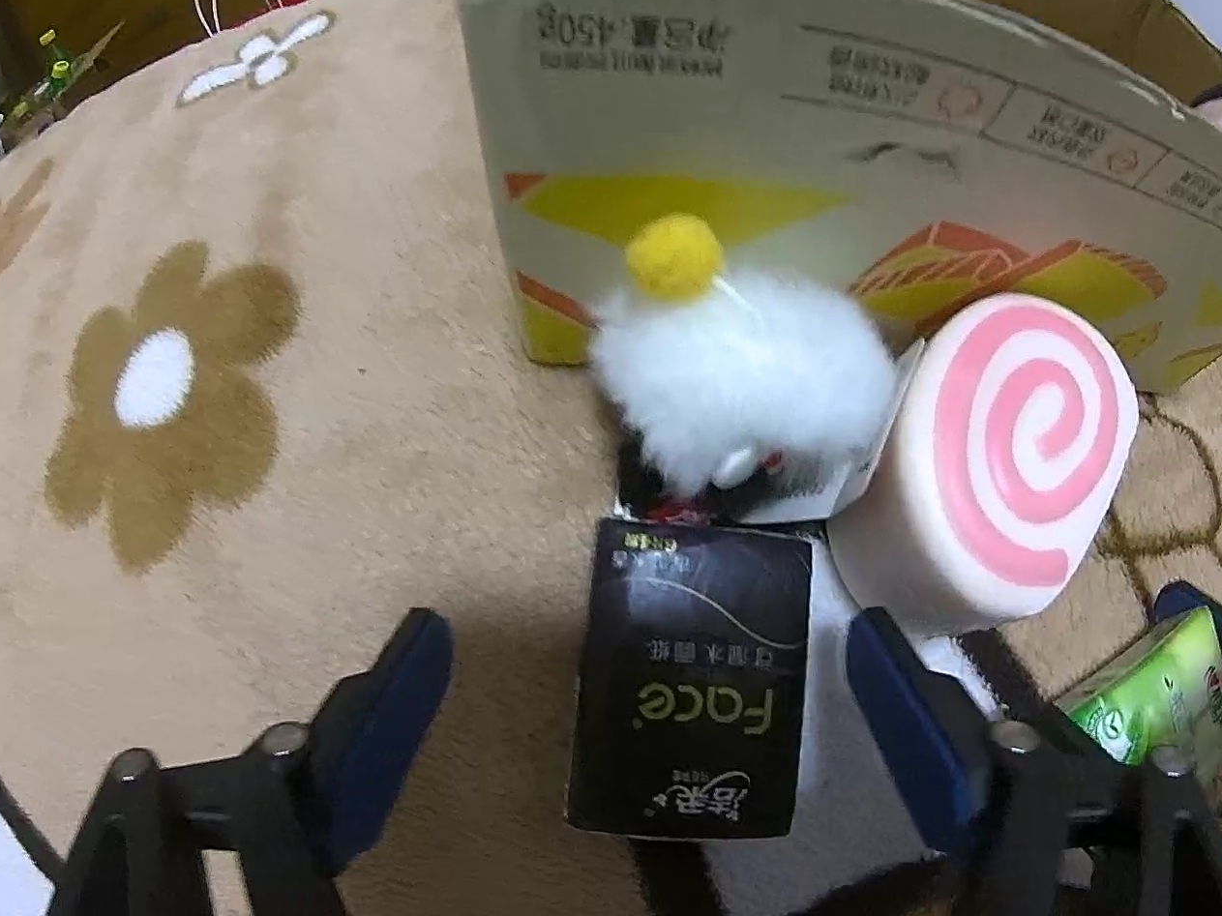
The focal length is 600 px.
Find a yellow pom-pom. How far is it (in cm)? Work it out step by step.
Position in the image: (675, 254)
Edge pixels: (634, 280), (716, 238)
Size in pixels = √((716 - 634)² + (280 - 238)²) = 92 px
Physical size ≈ 1.6 cm
Distance from the camera = focal length × physical size / size in pixels = 600 × 1.6 / 92 = 10.4 cm
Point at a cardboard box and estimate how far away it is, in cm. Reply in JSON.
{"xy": [901, 93], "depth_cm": 7.1}
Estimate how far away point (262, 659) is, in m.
0.118
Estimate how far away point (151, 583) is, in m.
0.120
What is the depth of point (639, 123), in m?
0.080
